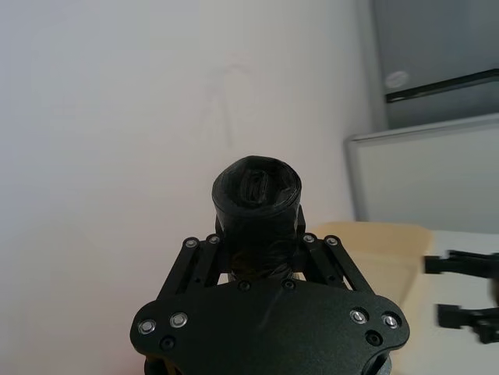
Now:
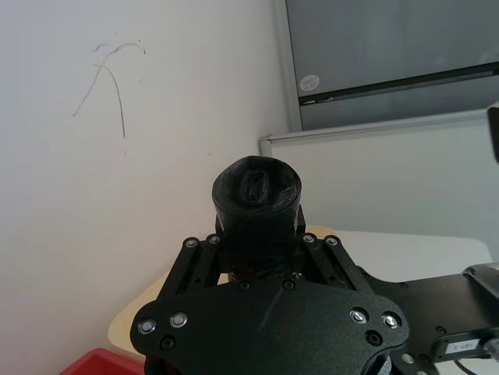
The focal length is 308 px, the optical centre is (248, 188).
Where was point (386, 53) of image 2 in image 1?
[489, 38]
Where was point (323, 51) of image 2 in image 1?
[412, 46]
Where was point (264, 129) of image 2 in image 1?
[351, 129]
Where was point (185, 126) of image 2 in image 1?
[279, 134]
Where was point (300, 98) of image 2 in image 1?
[387, 95]
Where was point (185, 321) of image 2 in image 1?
on the gripper
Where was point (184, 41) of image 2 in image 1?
[277, 59]
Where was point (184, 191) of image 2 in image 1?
hidden
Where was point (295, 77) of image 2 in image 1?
[382, 75]
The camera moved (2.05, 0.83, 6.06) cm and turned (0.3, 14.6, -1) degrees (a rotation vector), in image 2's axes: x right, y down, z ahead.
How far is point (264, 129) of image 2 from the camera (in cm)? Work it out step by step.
Same point in image 1: (351, 129)
Lens distortion: small
Without the rotation = (351, 129) rotated by (-0.3, -14.6, 1) degrees = (270, 135)
Parallax in x = 270 - 264 = 6 px, too small to triangulate
Depth ≈ 86.2 cm
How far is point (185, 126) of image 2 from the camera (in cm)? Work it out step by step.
Same point in image 1: (279, 134)
Lens distortion: small
Without the rotation = (279, 134) rotated by (-0.3, -14.6, 1) degrees = (201, 135)
Parallax in x = 201 - 185 = 16 px
Pixels from centre = 201 - 248 = -47 px
Depth = (focal length · move right - pixels from centre · move ahead) / parallax = (308 · 2.05 - (-47) · 6.06) / 16 = (631.4 - (-284.82)) / 16 = 916.22 / 16 = 57.3 cm
